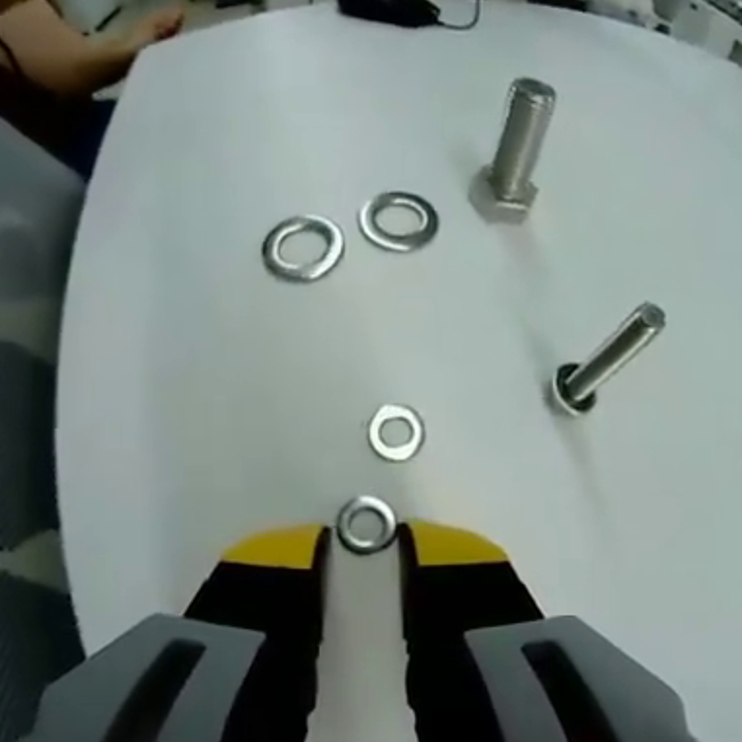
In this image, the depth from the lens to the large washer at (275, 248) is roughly 17.7 centimeters.
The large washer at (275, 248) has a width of 3.5 centimeters.
